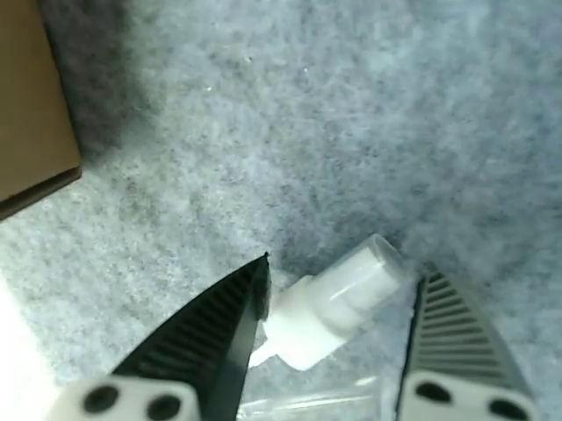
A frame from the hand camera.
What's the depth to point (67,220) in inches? 5.1 in
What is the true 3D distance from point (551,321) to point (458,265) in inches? 1.3 in
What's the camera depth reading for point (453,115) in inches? 3.8 in
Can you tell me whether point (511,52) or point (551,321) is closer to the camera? point (511,52)
